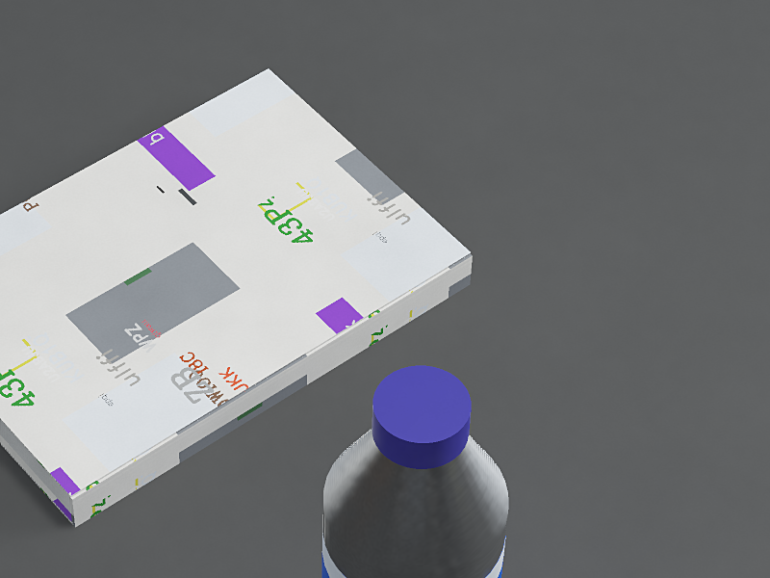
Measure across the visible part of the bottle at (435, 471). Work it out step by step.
Physical span ≈ 5.4 cm
Endpoints: (329, 471), (500, 471)
Span in pixels = 500 − 329 = 171 px
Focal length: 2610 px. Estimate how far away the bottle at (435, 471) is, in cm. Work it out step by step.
Distance from the camera = focal length × physical span ÷ span in pixels = 2610 × 5.4 ÷ 171 = 82.4 cm
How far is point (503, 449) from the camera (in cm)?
98.3
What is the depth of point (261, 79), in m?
1.082
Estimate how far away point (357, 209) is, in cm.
103.6
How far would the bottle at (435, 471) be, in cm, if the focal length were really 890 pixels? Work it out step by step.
Distance from the camera = focal length × physical span ÷ span in pixels = 890 × 5.4 ÷ 171 = 28.1 cm
